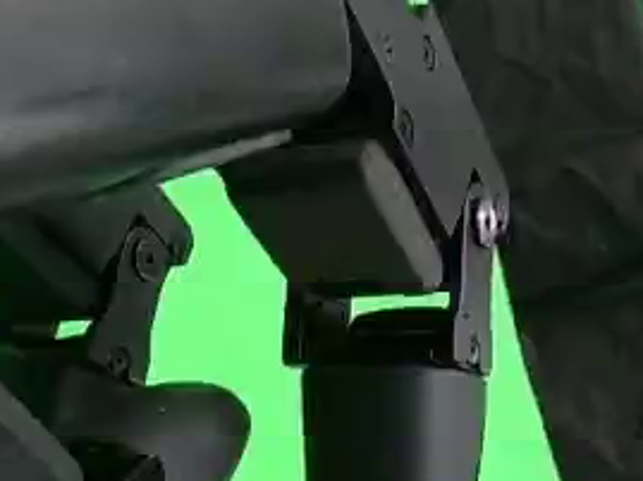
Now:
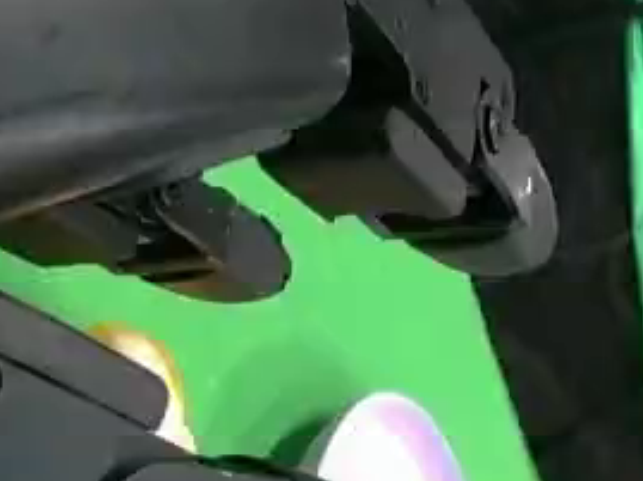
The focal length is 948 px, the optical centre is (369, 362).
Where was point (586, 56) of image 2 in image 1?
out of view
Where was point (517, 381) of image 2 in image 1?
out of view
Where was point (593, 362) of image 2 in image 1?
out of view
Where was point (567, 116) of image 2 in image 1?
out of view
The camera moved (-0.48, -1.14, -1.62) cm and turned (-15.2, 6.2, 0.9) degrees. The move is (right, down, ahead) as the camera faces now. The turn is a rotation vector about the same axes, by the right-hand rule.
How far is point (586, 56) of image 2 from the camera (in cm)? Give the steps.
Match in image 1: out of view, so can't triangulate
Depth by eye ≈ 92.2 cm
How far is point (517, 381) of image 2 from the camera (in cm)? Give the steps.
Match in image 1: out of view, so can't triangulate
Depth by eye ≈ 112.3 cm
